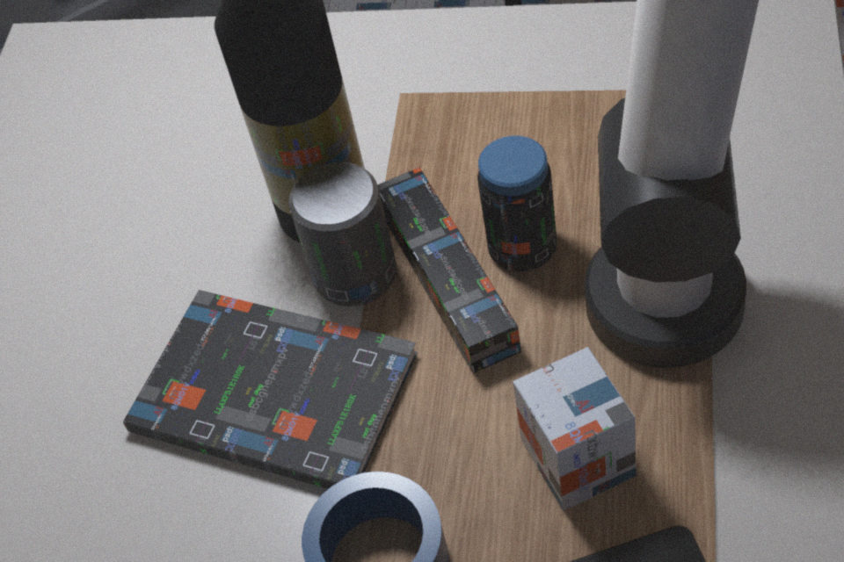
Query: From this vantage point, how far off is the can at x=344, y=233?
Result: 1076mm.
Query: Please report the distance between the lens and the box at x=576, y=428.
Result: The depth is 955mm.
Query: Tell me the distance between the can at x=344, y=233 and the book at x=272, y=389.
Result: They're about 142mm apart.
